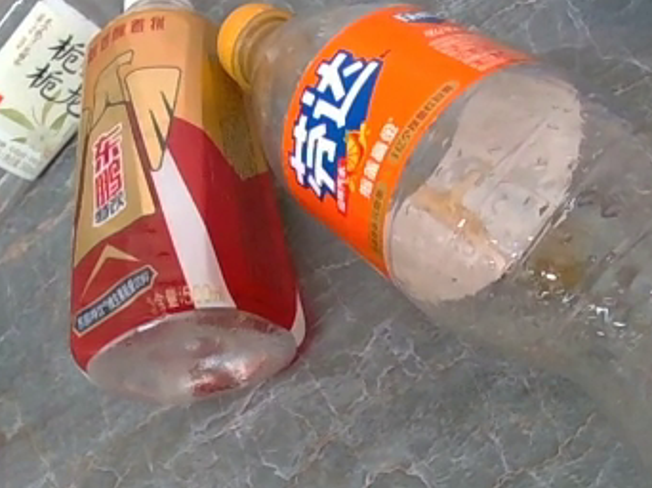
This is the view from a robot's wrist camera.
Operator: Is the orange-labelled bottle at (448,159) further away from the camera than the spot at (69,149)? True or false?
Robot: false
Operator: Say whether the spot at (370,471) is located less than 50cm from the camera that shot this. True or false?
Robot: true
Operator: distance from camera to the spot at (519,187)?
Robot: 16.3cm
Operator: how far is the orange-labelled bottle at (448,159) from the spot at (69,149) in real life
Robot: 27.9cm
